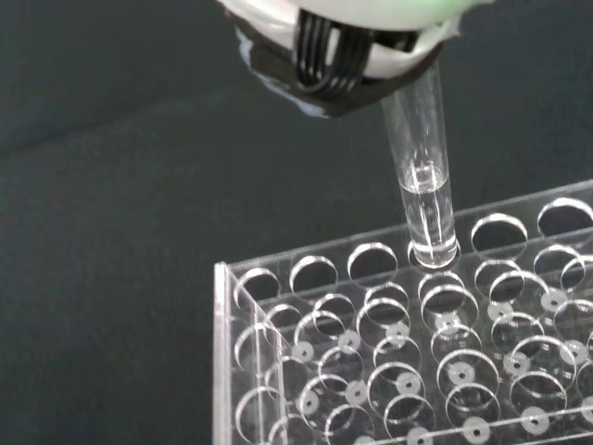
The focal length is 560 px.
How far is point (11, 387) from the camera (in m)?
0.326
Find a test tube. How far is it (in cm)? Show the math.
Pixel: (422, 176)
Edge pixels: (395, 167), (447, 162)
Span in pixels = sqrt((447 - 395)**2 + (167 - 162)**2) = 52 px
Real span ~ 1.6 cm
Distance from the camera = focal length * real span / span in pixels = 560 * 1.6 / 52 = 17.2 cm
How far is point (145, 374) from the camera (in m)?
0.305
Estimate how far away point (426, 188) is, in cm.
17.8
